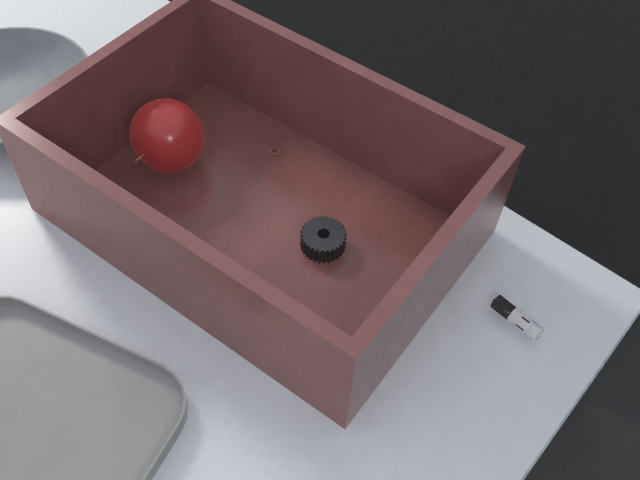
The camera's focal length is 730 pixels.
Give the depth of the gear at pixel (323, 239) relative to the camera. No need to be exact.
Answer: About 0.68 m
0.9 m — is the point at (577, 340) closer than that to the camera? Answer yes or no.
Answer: Yes
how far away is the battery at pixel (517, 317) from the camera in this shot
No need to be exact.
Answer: About 0.65 m
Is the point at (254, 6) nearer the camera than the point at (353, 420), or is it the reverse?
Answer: The point at (353, 420)
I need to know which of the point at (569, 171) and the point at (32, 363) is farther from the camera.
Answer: The point at (569, 171)
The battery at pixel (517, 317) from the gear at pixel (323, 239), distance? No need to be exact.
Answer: About 0.19 m
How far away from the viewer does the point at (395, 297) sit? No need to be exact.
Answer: About 0.53 m
